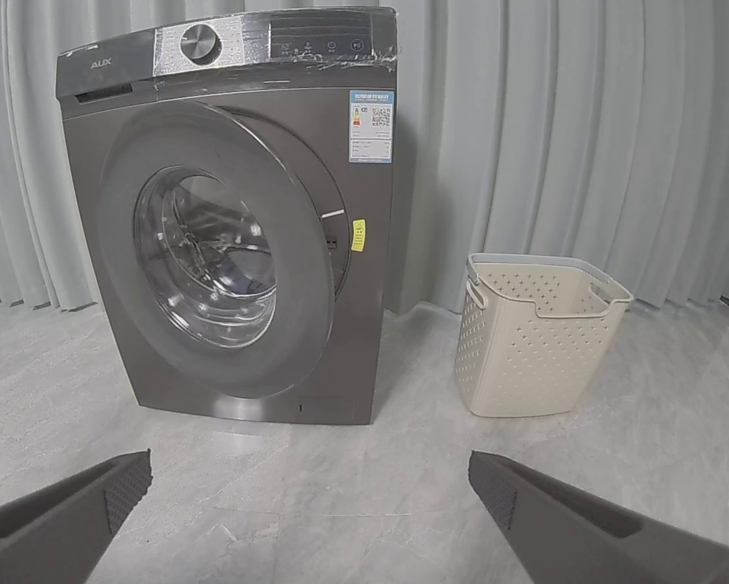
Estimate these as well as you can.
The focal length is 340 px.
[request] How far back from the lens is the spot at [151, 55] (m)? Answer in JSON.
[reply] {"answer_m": 0.404}
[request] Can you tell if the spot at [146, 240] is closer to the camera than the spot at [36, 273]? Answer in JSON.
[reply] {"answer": true}
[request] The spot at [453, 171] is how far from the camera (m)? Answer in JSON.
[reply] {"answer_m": 1.120}
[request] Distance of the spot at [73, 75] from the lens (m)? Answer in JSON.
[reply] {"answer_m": 0.390}
